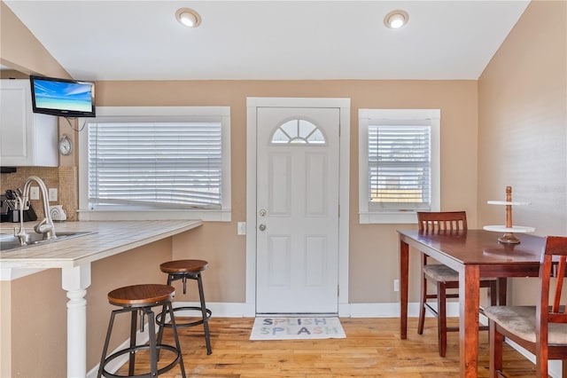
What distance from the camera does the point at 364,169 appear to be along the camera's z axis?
11.1ft

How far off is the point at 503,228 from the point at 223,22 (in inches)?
98.3

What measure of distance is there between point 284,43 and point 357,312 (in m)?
2.57

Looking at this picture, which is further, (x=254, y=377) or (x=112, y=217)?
(x=112, y=217)

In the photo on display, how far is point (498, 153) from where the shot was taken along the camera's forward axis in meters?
3.05

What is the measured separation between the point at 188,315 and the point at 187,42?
2537 millimetres

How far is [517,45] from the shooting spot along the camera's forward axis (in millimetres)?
2750

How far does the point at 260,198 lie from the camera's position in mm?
3406

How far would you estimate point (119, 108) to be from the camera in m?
3.35

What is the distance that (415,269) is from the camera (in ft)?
11.3

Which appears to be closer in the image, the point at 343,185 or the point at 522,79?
the point at 522,79

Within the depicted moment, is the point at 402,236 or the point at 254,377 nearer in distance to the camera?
the point at 254,377

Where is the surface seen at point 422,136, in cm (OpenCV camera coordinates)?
(134, -51, 340)

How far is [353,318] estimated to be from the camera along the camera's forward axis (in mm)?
3379

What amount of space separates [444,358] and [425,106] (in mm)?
2203

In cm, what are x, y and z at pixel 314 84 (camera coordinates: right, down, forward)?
(30, -101, 340)

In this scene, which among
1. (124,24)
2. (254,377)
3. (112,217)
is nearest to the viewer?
(254,377)

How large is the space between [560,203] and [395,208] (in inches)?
52.4

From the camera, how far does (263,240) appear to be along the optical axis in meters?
3.42

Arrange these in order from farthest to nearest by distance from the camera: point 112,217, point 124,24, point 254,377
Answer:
point 112,217
point 124,24
point 254,377

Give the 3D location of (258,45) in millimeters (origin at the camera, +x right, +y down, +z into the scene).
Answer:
(-216, -1224, 3006)

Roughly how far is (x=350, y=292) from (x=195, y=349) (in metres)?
1.52

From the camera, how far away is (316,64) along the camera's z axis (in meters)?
3.20
